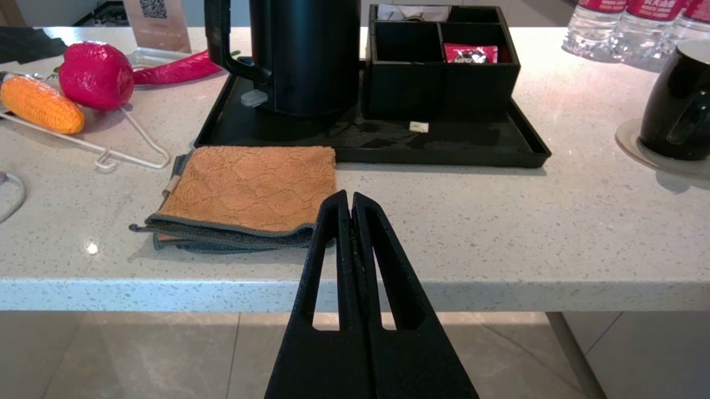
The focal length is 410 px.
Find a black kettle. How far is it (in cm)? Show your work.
Location: (302, 73)
Edges: (210, 58), (358, 58)
Apparent span = 358 - 210 = 148 px
Actual span ≈ 16.7 cm
Depth = focal length * actual span / apparent span = 410 * 16.7 / 148 = 46.3 cm
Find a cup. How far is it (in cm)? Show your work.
Location: (675, 125)
Edges: (675, 51), (675, 158)
Apparent span = 158 - 51 = 107 px
Actual span ≈ 10.5 cm
Depth = focal length * actual span / apparent span = 410 * 10.5 / 107 = 40.2 cm
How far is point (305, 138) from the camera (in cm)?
44.7
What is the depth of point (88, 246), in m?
0.32
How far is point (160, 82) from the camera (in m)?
0.54
